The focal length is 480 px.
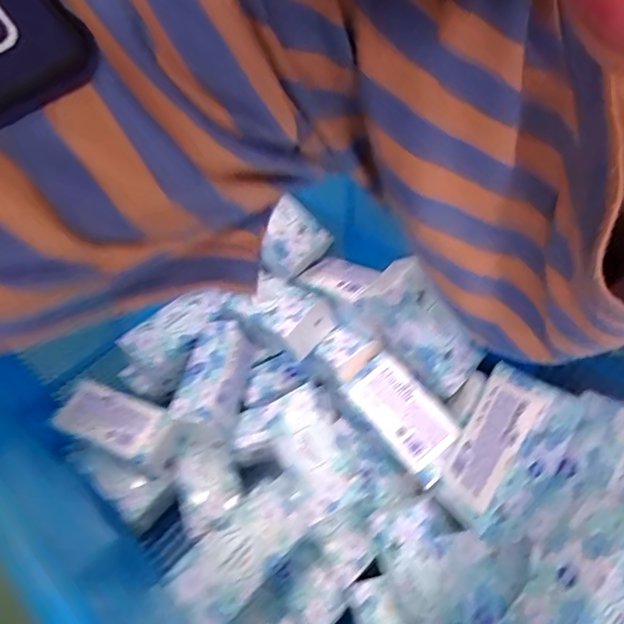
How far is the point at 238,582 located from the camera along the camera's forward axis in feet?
1.94

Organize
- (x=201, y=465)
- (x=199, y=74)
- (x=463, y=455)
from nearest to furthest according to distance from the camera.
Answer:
(x=199, y=74)
(x=463, y=455)
(x=201, y=465)

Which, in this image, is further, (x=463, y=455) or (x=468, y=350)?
(x=468, y=350)

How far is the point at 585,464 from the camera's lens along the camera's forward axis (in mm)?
528

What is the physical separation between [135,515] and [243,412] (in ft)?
0.71

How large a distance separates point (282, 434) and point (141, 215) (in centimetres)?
59.8

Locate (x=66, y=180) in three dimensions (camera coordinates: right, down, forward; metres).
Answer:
(-0.058, -0.031, 0.114)

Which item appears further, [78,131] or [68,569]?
[68,569]

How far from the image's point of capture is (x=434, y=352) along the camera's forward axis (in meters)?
0.64

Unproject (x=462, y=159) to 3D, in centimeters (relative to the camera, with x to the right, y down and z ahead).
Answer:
(5.7, -5.8, 18.4)

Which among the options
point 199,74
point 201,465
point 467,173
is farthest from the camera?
point 201,465

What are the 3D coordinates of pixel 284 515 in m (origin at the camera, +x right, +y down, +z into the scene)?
(-0.036, 0.263, 0.622)

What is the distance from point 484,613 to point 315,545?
24.0cm

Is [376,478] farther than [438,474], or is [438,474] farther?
[376,478]

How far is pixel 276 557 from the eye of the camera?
604 millimetres

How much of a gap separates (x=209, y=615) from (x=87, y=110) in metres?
0.62

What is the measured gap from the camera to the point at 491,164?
7.37 inches

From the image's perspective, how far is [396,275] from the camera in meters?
0.64

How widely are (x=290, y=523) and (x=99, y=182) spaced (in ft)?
1.92

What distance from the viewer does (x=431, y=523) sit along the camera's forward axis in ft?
1.97

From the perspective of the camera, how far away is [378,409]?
655 mm

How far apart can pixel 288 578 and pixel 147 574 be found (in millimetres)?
221

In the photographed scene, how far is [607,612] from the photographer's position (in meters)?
0.43
